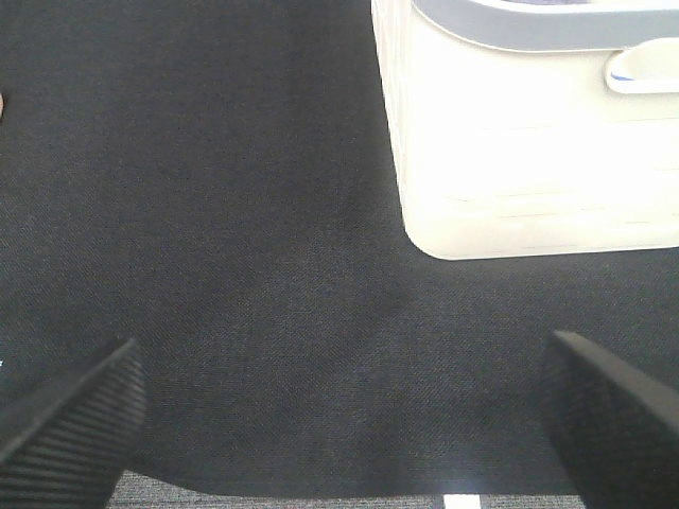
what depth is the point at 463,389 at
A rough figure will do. The depth is 13 in.
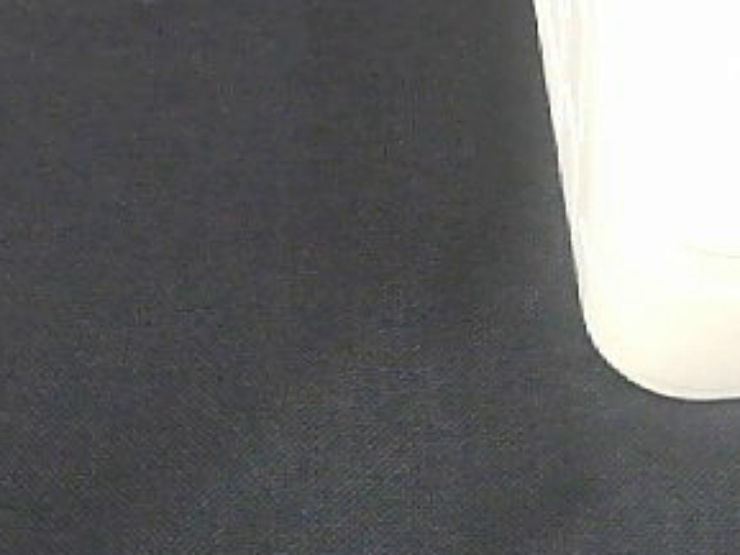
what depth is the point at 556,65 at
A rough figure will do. The depth is 16 in.
